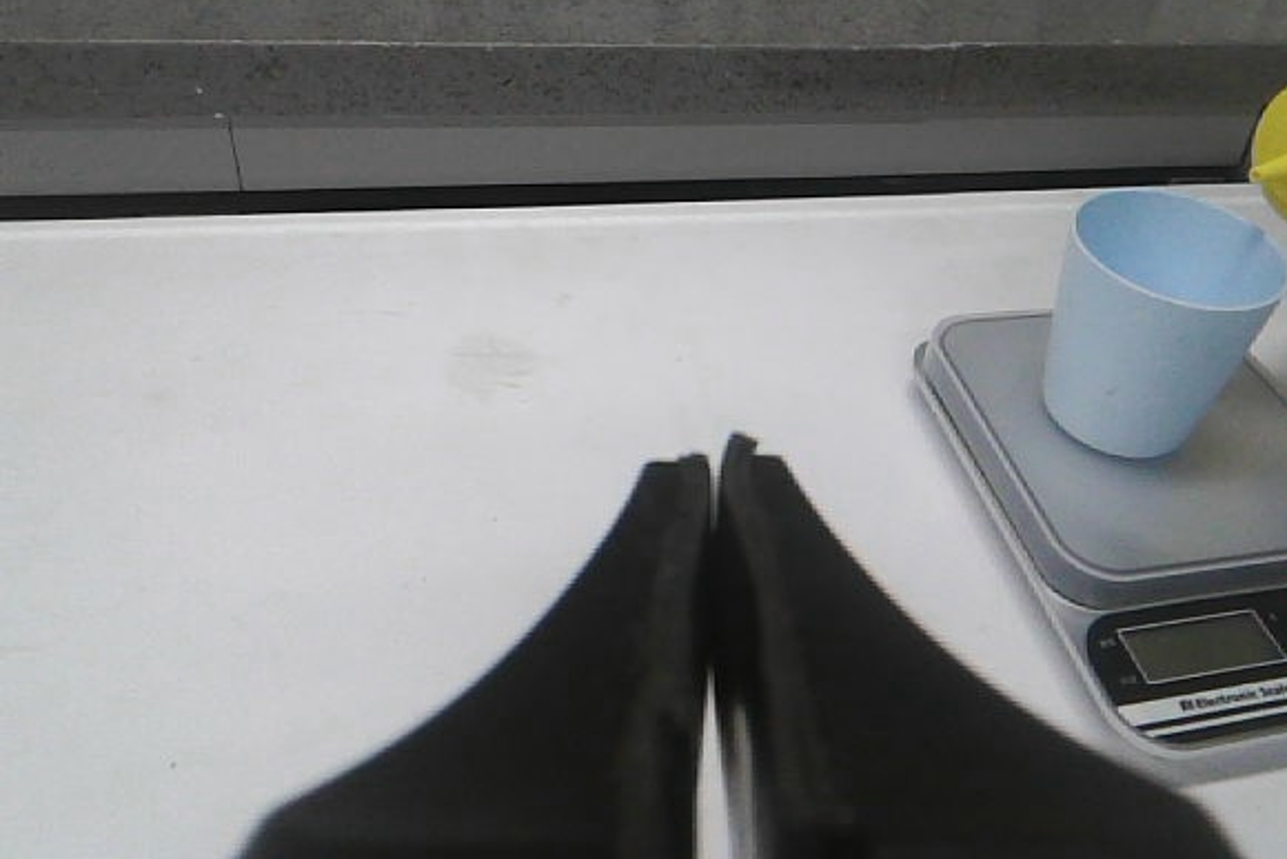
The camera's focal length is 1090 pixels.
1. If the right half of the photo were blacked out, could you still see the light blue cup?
no
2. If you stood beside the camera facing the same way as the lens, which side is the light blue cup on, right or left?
right
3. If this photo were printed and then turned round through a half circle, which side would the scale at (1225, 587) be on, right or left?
left
